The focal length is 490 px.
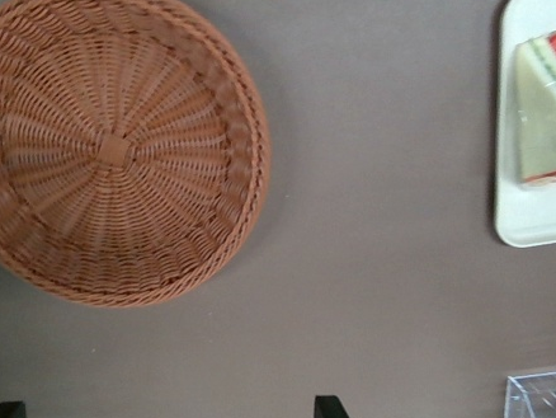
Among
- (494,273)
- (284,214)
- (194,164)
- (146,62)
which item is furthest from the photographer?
(494,273)

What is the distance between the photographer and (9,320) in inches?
20.48

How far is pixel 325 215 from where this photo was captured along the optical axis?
527 mm

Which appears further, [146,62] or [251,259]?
[251,259]

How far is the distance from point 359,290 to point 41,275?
0.337 meters

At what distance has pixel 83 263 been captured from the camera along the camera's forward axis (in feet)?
1.606

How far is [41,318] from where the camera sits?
523 mm

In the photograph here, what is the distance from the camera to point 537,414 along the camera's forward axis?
633mm

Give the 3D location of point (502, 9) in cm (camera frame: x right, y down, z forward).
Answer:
(21.2, -18.9, 49.0)

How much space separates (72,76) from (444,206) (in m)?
0.398

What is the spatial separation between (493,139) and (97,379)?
510 mm

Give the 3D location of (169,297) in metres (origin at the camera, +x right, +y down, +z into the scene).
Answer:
(-0.107, 0.087, 0.475)

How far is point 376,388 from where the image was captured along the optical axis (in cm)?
59.6

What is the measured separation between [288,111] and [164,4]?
154 mm

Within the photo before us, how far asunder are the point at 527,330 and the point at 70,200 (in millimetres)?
538

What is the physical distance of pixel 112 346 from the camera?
542 millimetres

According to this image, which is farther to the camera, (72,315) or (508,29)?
(72,315)

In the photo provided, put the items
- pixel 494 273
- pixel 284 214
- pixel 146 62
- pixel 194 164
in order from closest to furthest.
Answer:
pixel 146 62 → pixel 194 164 → pixel 284 214 → pixel 494 273

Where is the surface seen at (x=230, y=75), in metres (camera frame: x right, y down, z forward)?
(-0.041, -0.113, 0.420)

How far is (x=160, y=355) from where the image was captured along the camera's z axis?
1.811ft

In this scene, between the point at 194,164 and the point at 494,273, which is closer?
the point at 194,164

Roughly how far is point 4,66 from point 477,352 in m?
0.593

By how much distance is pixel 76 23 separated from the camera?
426 millimetres
